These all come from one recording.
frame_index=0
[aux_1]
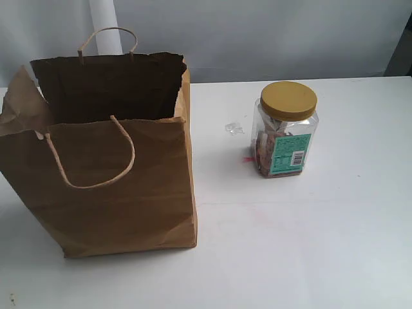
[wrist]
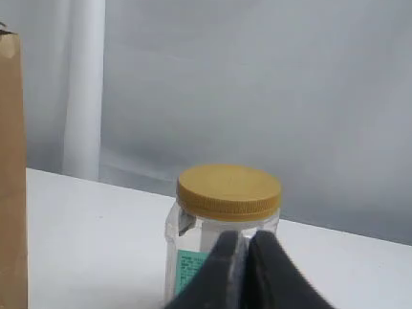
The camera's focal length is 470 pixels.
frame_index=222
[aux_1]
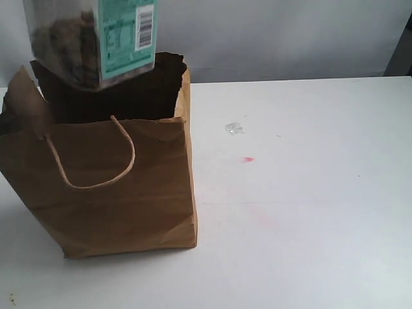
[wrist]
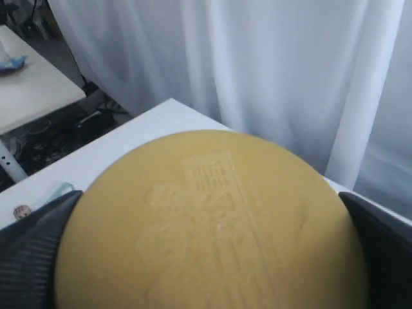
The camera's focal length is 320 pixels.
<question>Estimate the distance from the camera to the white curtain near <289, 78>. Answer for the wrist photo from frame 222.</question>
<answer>about 72.1 cm</answer>
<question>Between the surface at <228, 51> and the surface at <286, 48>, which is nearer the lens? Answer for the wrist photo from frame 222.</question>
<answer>the surface at <286, 48></answer>
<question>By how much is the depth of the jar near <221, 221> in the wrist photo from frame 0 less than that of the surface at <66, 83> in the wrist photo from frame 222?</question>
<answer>99.7 cm</answer>
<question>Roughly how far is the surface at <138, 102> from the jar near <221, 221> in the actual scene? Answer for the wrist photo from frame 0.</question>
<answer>about 57.3 cm</answer>
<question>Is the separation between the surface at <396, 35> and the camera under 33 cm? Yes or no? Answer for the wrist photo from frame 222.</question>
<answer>no</answer>
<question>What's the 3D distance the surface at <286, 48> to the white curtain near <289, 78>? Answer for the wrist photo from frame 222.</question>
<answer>about 7.5 cm</answer>
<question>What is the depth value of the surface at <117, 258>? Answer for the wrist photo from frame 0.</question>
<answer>about 59.4 cm</answer>
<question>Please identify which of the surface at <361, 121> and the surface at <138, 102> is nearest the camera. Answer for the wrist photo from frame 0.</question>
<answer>the surface at <361, 121></answer>
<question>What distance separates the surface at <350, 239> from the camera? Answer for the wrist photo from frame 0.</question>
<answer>about 69.7 cm</answer>
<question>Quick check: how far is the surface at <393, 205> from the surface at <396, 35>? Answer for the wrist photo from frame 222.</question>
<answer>about 45.6 cm</answer>
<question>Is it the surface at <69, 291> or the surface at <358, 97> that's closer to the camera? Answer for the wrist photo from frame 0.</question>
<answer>the surface at <69, 291></answer>
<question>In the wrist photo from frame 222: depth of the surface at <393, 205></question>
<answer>about 79.8 cm</answer>
